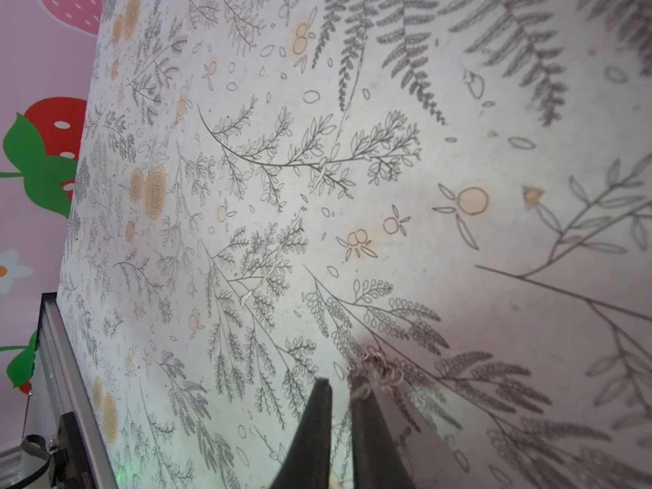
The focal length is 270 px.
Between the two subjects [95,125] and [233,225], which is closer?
[233,225]

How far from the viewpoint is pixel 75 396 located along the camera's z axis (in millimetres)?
330

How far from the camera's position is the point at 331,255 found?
0.11 meters

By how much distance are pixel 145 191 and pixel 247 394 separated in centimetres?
18.1

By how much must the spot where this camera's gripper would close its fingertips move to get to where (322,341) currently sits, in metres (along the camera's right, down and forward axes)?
(-0.007, -0.011, 0.020)

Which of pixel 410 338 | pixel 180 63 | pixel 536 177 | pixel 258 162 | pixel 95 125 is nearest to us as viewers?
pixel 536 177

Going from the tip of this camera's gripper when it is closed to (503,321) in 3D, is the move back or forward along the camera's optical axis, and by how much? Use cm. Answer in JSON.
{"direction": "back", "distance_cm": 2.0}

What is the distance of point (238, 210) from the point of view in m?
0.15

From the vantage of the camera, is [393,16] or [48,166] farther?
[48,166]

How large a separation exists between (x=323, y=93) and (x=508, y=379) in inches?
4.69

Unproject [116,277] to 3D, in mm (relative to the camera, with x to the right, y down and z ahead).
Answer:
(-196, 29, 268)

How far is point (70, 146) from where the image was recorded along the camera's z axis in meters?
0.41

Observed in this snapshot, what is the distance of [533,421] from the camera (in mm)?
71

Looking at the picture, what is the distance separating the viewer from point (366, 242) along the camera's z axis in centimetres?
10.4

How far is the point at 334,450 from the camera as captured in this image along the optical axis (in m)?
0.11

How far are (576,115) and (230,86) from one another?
6.48 inches

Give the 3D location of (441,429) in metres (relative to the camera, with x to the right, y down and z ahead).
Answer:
(0.037, 0.054, 0.086)

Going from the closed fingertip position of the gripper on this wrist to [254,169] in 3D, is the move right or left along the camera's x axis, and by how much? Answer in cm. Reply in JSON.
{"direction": "left", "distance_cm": 4.3}

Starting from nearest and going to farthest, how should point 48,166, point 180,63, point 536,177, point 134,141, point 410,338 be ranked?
point 536,177, point 410,338, point 180,63, point 134,141, point 48,166

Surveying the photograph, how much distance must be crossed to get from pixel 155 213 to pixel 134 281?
2.52 inches

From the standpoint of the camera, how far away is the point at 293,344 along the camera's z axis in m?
0.13

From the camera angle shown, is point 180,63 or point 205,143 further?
point 180,63

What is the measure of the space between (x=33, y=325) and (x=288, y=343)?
1.837 ft

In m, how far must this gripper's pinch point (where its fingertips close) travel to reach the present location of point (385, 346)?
0.02

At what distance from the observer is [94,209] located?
1.048 feet

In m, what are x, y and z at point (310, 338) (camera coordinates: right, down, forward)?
(-0.006, 0.038, 0.120)

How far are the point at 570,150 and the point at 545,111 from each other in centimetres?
1.2
